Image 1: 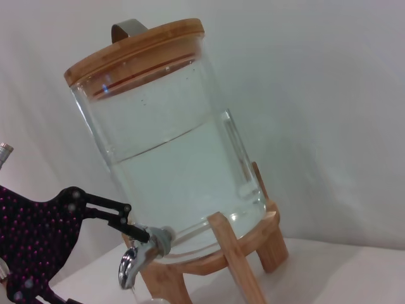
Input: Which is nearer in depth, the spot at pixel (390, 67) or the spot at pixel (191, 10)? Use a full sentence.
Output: Between the spot at pixel (390, 67) and the spot at pixel (191, 10), the one more in the foreground is the spot at pixel (390, 67).
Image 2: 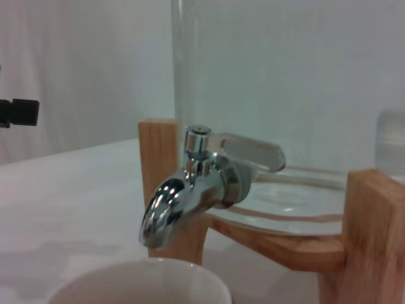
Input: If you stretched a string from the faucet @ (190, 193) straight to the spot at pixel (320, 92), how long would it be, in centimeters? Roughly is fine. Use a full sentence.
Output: Measured point to point, the faucet @ (190, 193) and the spot at pixel (320, 92) are 9 centimetres apart.
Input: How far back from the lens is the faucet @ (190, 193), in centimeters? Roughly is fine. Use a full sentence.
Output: The z-distance from the camera to the faucet @ (190, 193) is 20 centimetres.
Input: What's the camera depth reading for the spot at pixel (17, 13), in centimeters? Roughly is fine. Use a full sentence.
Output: In this image, the depth of the spot at pixel (17, 13) is roughly 97 centimetres.
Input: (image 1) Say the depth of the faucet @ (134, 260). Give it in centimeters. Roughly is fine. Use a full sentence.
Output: The camera's distance to the faucet @ (134, 260) comes out to 39 centimetres.
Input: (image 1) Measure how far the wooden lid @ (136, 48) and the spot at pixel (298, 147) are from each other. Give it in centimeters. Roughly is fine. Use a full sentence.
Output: Taking depth into account, the wooden lid @ (136, 48) and the spot at pixel (298, 147) are 27 centimetres apart.
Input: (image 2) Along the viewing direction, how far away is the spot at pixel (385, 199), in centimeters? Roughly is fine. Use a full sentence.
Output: Along the camera's viewing axis, the spot at pixel (385, 199) is 18 centimetres out.
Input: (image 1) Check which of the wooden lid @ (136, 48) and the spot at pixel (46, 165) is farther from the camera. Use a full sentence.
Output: Of the wooden lid @ (136, 48) and the spot at pixel (46, 165), the more distant from the viewpoint is the spot at pixel (46, 165).
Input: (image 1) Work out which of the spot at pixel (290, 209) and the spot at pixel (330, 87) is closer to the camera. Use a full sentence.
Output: Looking at the spot at pixel (290, 209) and the spot at pixel (330, 87), the camera sits closer to the spot at pixel (330, 87).
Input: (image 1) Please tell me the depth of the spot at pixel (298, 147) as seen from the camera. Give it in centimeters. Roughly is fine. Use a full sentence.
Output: The depth of the spot at pixel (298, 147) is 53 centimetres.
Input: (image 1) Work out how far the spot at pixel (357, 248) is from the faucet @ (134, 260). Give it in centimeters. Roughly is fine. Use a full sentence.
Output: The vector from the spot at pixel (357, 248) to the faucet @ (134, 260) has a length of 30 centimetres.
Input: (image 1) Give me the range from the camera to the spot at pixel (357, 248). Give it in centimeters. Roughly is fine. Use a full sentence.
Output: The camera is separated from the spot at pixel (357, 248) by 51 centimetres.
